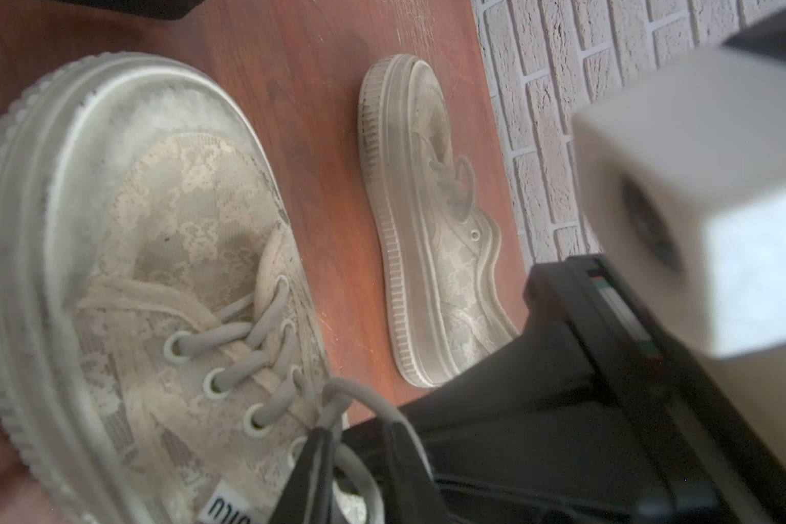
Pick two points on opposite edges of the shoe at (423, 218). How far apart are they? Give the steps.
True size ≈ 8.0 cm
Edges: (376, 227), (480, 209)
Size in the image = √((480 - 376)² + (227 - 209)²) = 106 px
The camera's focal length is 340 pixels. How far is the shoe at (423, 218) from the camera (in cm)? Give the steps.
Depth = focal length · true size / size in the image = 340 · 8.0 / 106 = 25.7 cm
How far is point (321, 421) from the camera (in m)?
0.113
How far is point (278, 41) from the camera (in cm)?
21.6
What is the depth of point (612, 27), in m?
0.549
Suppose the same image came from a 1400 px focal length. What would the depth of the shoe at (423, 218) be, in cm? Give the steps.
Depth = focal length · true size / size in the image = 1400 · 8.0 / 106 = 105.7 cm
